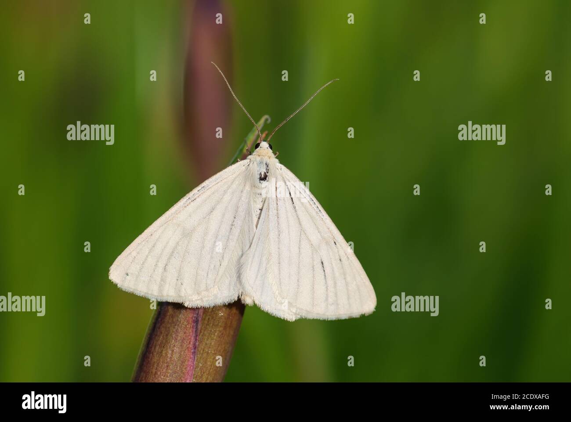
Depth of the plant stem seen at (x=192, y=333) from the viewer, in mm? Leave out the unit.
74
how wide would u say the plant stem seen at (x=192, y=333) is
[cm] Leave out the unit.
1.0
